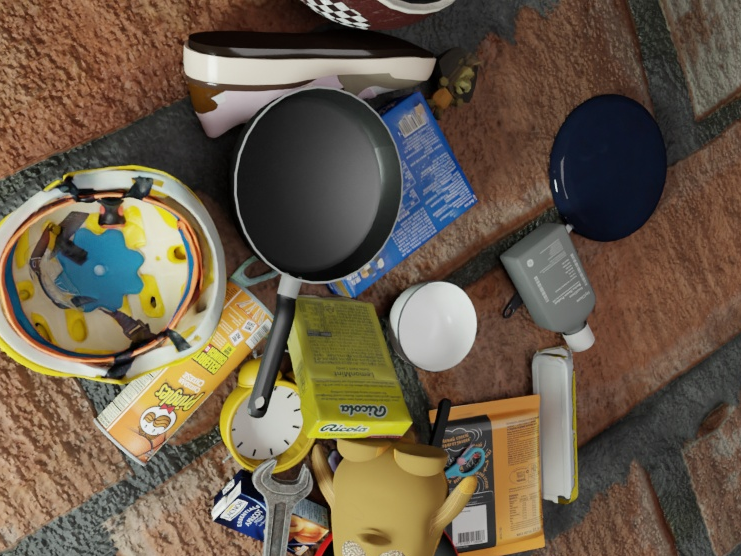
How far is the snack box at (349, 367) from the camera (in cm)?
106.6
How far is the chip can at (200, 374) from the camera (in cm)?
101.2
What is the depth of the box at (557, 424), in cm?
125.7
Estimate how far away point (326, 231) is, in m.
0.962
